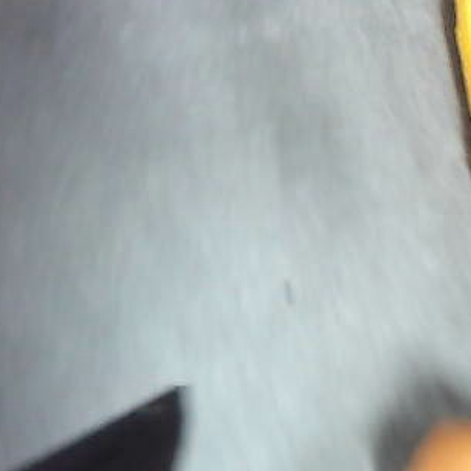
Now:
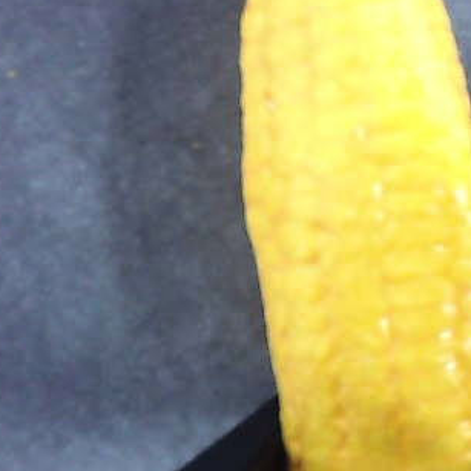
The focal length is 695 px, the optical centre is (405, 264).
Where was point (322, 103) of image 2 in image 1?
out of view
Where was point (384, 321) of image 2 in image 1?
out of view
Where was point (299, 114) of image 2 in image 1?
out of view
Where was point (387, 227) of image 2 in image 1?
out of view
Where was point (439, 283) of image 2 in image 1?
out of view
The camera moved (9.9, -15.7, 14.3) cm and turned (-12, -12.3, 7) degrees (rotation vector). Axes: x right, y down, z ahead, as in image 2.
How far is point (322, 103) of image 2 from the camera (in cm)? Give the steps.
In image 1: out of view, so can't triangulate
Estimated depth ≈ 10.0 cm
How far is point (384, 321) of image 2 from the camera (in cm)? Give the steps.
In image 1: out of view, so can't triangulate
Estimated depth ≈ 9.9 cm
